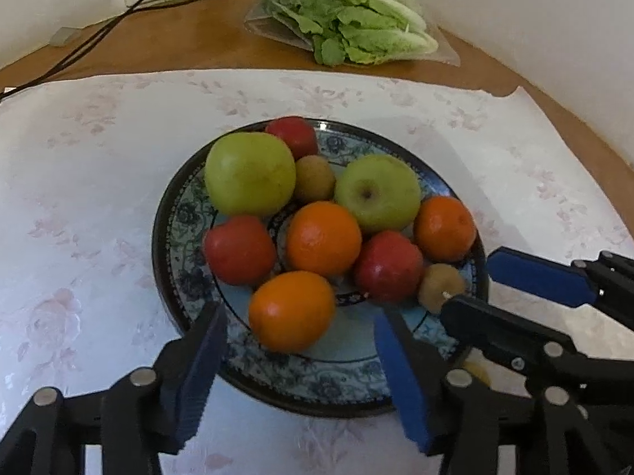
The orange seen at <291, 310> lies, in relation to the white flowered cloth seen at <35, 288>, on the right side of it in the image.
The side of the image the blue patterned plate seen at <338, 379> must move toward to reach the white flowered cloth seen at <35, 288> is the left.
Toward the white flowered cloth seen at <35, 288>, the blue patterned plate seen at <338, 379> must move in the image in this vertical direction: up.
